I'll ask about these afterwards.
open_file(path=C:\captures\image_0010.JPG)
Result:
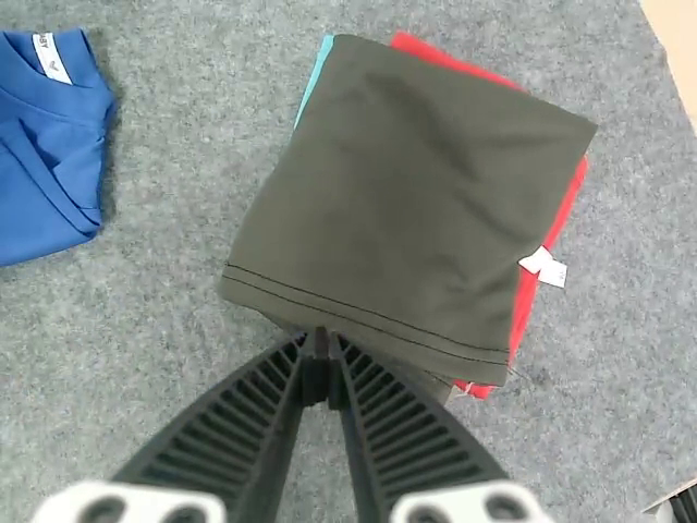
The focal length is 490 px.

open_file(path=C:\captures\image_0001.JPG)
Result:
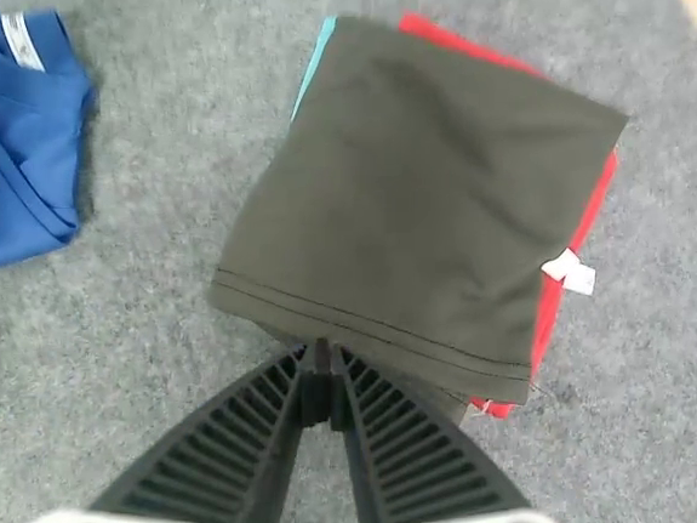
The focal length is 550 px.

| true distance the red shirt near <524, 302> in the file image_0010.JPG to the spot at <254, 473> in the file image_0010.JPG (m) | 0.221 |
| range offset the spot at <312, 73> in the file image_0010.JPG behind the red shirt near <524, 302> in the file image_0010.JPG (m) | 0.058 |
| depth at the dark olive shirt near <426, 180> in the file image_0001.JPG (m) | 0.270 |
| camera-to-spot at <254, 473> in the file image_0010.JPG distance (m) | 0.084 |
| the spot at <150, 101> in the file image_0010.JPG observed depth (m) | 0.310 |
